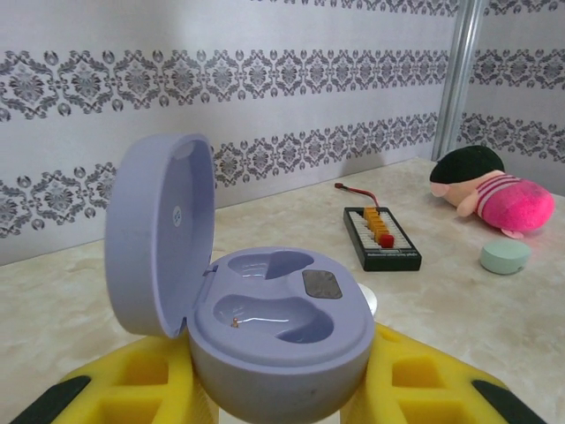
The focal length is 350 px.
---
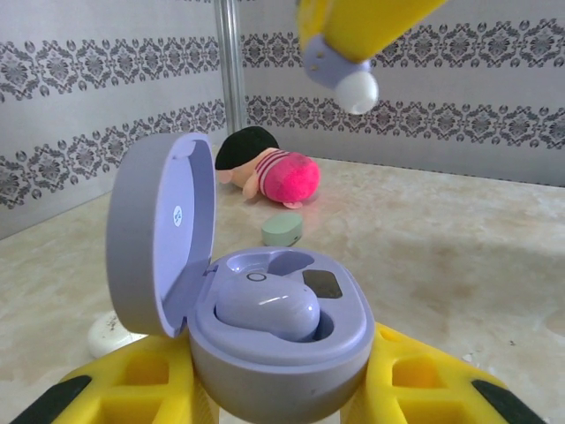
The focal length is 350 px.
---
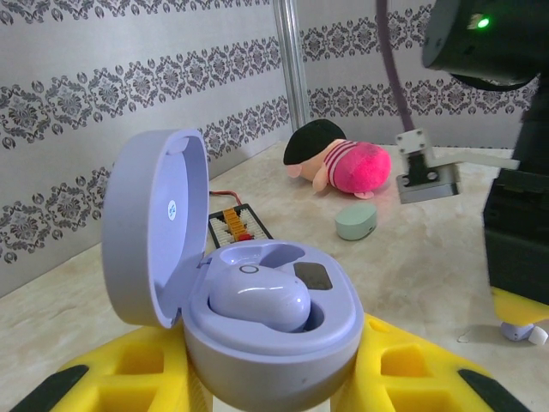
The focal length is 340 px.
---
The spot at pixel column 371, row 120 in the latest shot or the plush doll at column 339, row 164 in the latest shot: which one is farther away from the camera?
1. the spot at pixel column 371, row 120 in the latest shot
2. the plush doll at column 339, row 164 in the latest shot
1.
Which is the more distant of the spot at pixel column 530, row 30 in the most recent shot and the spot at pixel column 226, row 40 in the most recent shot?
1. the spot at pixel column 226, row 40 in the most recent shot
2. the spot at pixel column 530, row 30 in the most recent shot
1.
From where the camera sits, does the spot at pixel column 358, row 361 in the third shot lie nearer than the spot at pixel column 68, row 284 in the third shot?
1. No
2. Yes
2.
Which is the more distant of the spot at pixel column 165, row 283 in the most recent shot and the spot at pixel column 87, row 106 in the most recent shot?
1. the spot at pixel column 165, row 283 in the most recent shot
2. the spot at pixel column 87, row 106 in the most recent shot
2.
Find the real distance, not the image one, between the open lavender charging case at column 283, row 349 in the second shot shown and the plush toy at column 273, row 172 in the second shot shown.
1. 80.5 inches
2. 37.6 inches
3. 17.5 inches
3.
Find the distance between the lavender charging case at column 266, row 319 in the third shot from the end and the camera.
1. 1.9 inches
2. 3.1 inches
2.
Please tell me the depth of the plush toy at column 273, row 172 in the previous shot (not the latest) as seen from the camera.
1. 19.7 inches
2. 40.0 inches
1.
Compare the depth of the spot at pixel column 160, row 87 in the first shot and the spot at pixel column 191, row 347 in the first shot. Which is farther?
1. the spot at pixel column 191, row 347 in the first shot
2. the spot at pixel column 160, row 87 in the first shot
2.
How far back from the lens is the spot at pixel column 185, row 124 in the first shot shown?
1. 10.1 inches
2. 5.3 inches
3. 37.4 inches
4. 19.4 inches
4.
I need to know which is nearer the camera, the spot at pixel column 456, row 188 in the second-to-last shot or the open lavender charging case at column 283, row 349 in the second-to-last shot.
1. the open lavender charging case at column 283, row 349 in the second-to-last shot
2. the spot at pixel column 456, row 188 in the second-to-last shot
1.
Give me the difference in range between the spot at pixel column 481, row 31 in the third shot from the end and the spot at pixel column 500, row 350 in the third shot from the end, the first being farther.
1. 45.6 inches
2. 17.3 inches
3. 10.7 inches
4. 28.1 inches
2.
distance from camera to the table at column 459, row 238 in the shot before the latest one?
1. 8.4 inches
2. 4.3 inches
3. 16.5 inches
3.
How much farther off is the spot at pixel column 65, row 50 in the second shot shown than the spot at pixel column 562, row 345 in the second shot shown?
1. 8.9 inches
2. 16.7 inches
1.
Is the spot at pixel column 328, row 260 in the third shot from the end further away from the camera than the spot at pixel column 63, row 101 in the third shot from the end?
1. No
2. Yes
1.
